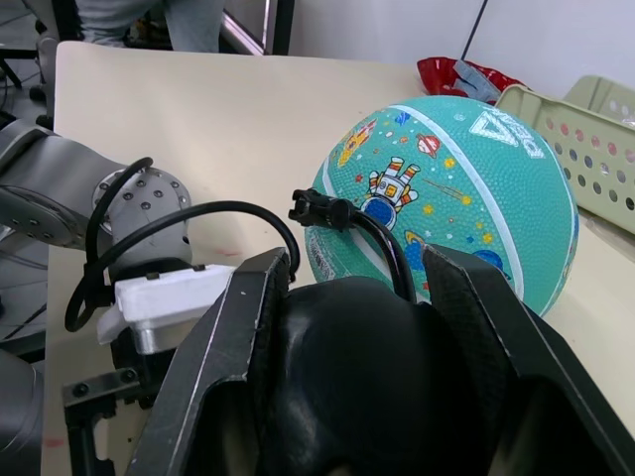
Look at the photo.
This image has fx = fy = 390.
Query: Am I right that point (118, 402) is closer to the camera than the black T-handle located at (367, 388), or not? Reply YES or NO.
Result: NO
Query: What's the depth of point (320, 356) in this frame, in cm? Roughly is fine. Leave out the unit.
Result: 7
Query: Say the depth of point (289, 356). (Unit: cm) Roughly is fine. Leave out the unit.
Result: 7
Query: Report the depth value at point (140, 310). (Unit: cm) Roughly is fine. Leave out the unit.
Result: 15
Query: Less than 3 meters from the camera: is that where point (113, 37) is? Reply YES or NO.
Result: YES
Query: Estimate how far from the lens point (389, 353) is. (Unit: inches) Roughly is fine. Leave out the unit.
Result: 3
